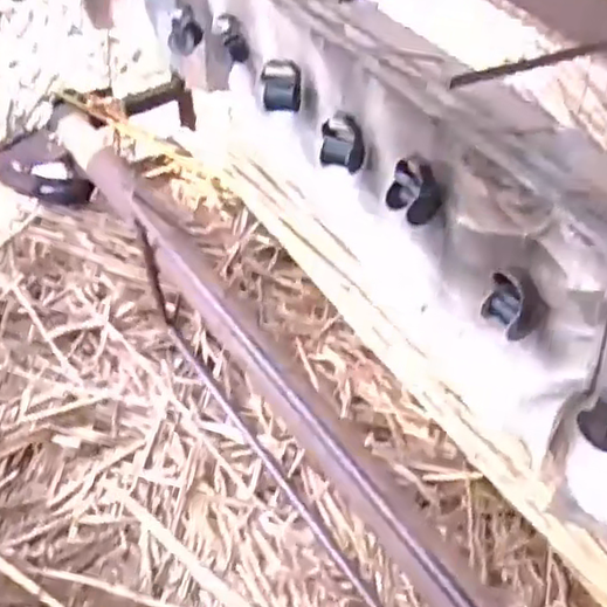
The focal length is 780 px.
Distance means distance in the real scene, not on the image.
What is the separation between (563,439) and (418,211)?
0.299 metres

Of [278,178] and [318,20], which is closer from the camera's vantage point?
[318,20]

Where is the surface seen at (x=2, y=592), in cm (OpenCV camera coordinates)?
(-45.3, 43.5, 115.6)

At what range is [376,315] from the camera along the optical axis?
1462 millimetres

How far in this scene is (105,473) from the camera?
1352 millimetres

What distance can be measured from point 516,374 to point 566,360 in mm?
407

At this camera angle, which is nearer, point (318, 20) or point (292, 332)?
point (318, 20)

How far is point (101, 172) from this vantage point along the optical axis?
1647 millimetres

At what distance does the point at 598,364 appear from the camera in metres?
0.749

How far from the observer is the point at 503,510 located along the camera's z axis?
1.296m

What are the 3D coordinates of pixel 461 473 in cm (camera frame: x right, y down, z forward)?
(26.5, 28.6, 132.0)

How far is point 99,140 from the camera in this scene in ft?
5.892

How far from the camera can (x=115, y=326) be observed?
1.567 metres

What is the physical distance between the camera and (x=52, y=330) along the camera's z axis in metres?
1.527

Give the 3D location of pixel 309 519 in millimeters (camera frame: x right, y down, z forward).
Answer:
(9, 359, 1290)

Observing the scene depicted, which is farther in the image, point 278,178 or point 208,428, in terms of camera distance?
point 278,178

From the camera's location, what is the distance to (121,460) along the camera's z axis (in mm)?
1374

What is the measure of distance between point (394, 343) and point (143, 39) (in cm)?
153.3

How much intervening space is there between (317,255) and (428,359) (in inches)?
15.48

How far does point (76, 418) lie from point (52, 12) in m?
1.623

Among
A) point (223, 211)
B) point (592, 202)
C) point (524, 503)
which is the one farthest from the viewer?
point (223, 211)

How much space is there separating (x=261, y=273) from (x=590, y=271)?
3.551ft

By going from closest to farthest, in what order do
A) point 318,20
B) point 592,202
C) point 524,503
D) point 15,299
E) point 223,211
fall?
point 592,202 → point 318,20 → point 524,503 → point 15,299 → point 223,211
